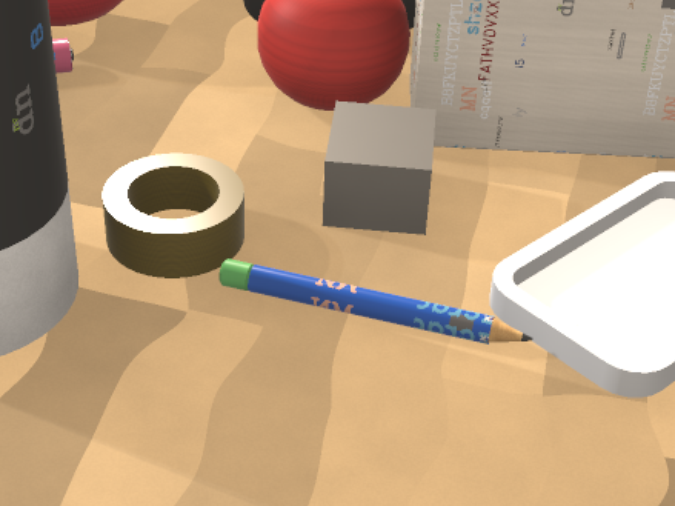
[request] If you stretched a string from the tray at pixel <648, 282> straight to the block at pixel <379, 168>, how long would it be?
[reply] My estimate is 102 millimetres.
[request] How far is the block at pixel <379, 168> from me, looking through this camera?
[reply] Roughly 445 millimetres.
[request] How long would a straight line from the spot at <428, 25> to the spot at <6, 297> be?
[reply] About 187 millimetres apart.
